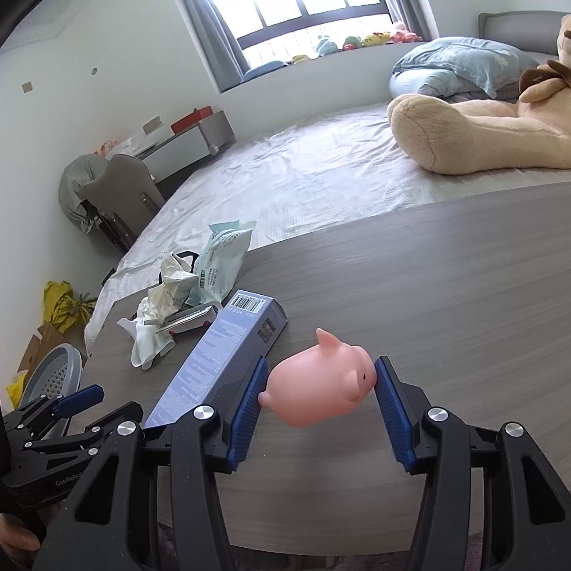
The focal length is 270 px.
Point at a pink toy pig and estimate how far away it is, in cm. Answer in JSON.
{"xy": [320, 387], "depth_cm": 10.0}
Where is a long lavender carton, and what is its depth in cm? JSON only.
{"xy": [215, 356], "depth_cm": 18.9}
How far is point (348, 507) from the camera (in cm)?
12.1
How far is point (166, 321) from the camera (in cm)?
25.4
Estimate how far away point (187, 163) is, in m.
1.232
